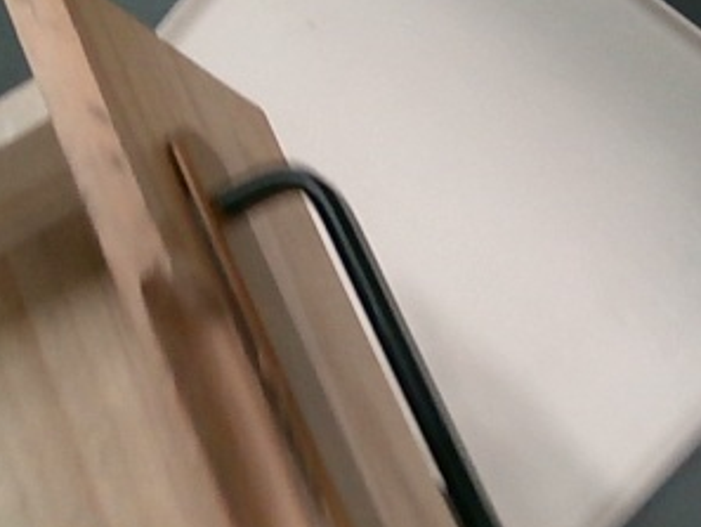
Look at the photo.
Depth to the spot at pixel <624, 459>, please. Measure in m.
0.471 m
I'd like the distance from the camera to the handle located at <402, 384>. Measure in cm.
20.3 cm
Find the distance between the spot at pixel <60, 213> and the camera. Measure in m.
0.291 m
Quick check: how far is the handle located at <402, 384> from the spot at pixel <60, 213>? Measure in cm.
14.1 cm
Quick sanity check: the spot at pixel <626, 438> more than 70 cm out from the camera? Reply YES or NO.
NO
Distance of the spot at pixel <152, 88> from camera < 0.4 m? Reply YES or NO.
YES
